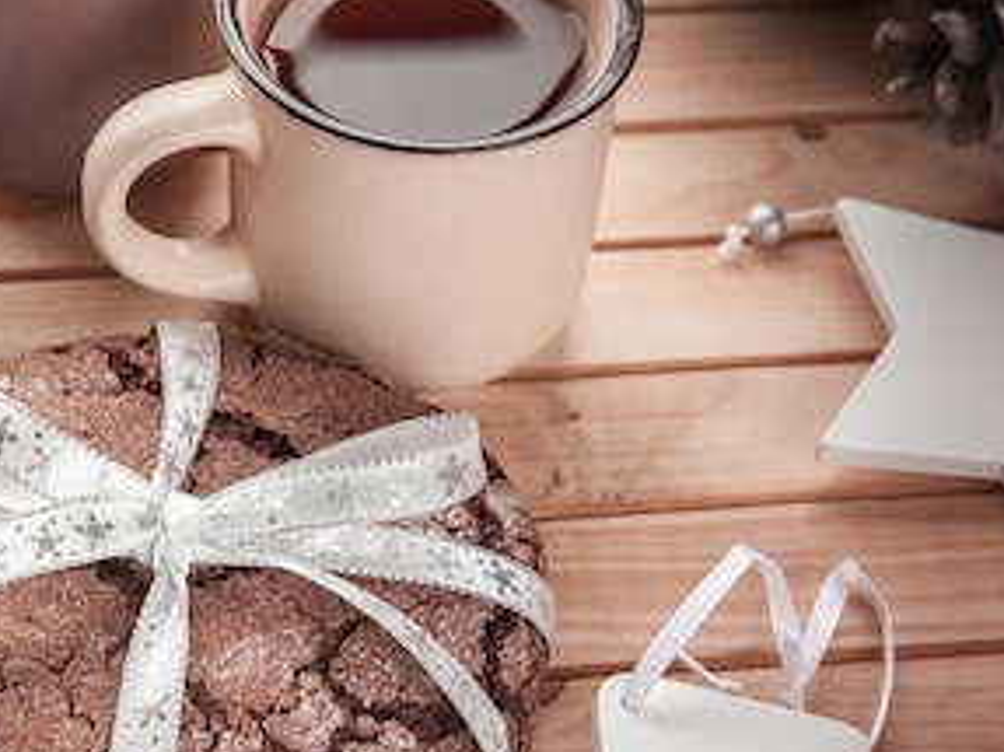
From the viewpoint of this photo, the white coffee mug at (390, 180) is 65.6 centimetres away.
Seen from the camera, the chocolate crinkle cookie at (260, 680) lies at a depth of 63.2 centimetres.
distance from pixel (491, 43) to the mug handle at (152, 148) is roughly 6.9 centimetres
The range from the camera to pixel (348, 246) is 67.4 centimetres.
